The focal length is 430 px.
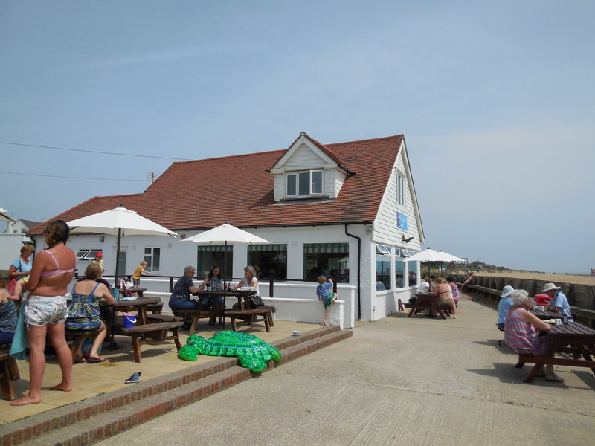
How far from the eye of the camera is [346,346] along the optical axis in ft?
31.9

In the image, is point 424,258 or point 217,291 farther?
point 424,258

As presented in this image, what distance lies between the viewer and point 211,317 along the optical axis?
10.5 meters

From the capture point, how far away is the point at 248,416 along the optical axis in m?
5.05

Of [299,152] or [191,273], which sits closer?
[191,273]

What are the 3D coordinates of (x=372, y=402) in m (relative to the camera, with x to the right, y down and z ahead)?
(1.00, 2.38, 5.75)

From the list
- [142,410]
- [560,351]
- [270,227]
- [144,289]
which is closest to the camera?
[142,410]

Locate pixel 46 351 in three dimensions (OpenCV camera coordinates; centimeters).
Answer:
(-399, 204, 691)

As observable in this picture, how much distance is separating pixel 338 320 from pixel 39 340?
7.66 m

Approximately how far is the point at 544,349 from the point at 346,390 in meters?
3.39

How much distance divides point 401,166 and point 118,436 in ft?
54.9

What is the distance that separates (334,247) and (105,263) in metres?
11.0

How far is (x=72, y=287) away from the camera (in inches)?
267

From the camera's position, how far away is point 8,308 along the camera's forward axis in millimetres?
5242

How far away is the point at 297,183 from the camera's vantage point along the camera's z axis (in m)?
17.2

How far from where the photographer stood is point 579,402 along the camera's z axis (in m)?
5.97

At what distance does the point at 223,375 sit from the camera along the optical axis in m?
6.30

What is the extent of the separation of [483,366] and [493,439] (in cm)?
381

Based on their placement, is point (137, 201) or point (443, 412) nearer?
point (443, 412)

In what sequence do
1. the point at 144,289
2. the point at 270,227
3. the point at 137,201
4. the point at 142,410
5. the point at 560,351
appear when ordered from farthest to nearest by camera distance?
the point at 137,201 → the point at 270,227 → the point at 144,289 → the point at 560,351 → the point at 142,410

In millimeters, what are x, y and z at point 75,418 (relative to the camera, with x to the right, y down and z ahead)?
(-2194, 1936, 4293)

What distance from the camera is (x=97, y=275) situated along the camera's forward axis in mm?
6254

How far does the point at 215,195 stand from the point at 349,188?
6625 mm
